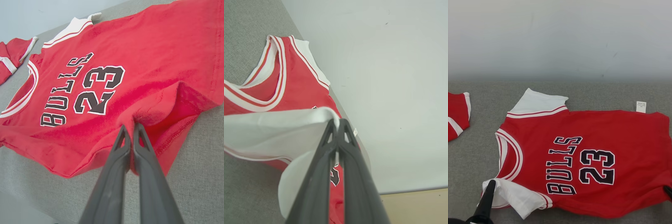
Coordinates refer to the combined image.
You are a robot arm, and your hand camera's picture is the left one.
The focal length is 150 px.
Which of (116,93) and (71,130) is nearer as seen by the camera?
(116,93)

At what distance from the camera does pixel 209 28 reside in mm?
182

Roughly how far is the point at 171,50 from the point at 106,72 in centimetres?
10.4

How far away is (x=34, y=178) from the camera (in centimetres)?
27.6

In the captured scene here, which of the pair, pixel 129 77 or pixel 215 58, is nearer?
pixel 215 58

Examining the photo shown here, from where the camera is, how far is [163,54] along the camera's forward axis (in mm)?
204

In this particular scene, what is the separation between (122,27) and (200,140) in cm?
24.0

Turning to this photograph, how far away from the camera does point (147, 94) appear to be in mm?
188

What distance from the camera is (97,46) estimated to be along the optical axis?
11.45 inches

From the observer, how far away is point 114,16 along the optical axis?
338mm

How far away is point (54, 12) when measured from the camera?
25.80 inches

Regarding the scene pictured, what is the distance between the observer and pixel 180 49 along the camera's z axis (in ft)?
0.63

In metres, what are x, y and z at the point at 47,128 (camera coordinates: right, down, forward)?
(-0.103, 0.026, 0.267)

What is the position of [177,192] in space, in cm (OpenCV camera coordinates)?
(6.6, 8.3, 14.8)

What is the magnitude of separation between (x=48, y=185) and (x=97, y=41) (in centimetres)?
26.3

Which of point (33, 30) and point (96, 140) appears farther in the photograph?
point (33, 30)

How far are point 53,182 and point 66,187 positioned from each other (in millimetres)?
30

